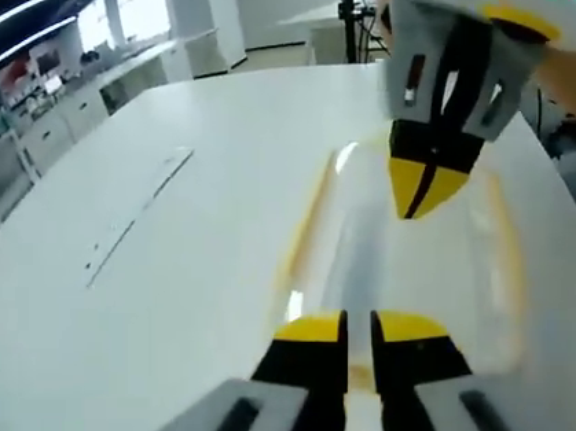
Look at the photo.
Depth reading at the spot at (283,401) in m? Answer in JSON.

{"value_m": 0.059}

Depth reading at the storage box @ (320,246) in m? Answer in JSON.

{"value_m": 0.277}

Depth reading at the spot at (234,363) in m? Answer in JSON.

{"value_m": 0.210}

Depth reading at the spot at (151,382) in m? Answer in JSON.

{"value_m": 0.205}

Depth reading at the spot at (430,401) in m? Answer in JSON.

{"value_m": 0.049}

